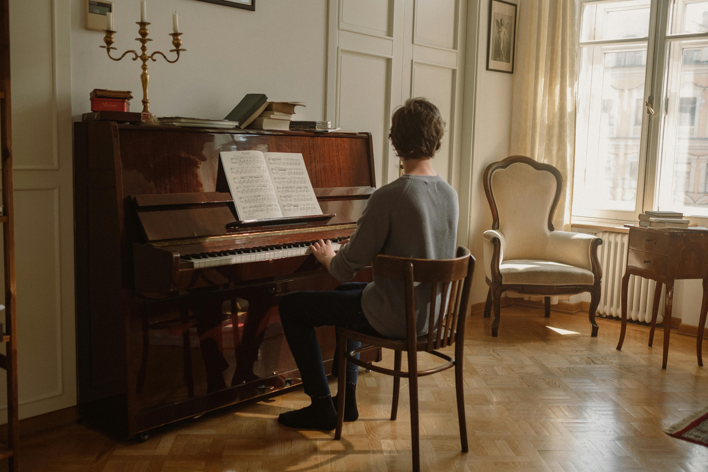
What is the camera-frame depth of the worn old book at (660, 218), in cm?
367.2
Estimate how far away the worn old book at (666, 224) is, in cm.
359.0
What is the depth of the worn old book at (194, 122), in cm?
252.3
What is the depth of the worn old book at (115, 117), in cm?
231.2
